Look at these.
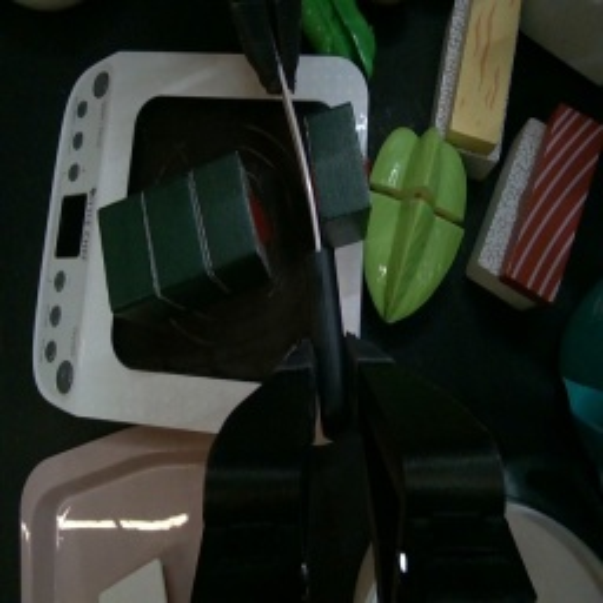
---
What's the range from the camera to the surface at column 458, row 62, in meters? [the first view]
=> 0.194 metres
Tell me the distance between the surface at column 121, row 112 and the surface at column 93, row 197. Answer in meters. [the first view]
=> 0.038 metres
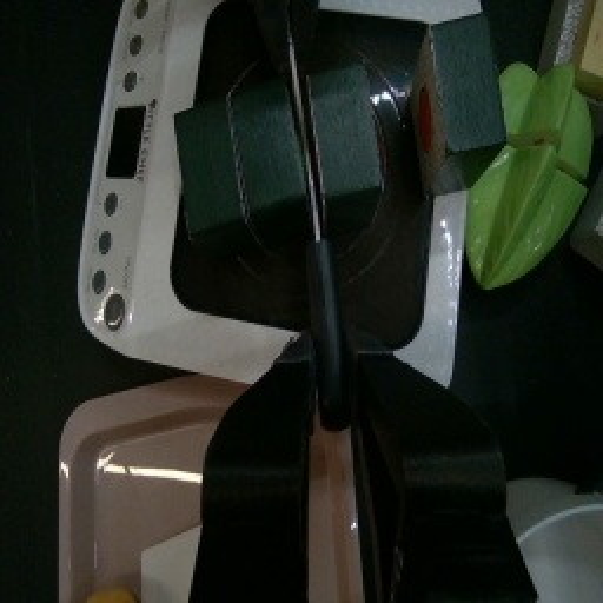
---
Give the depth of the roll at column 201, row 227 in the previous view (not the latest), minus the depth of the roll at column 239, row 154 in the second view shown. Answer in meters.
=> 0.023 metres
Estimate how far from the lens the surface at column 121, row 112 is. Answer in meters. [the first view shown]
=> 0.198 metres
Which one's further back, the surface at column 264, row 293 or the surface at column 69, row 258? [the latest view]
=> The surface at column 69, row 258
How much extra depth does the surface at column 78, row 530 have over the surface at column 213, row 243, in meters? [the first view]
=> 0.053 metres
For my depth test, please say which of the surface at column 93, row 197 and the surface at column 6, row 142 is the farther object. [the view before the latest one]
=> The surface at column 6, row 142
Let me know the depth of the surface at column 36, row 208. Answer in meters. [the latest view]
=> 0.205 metres
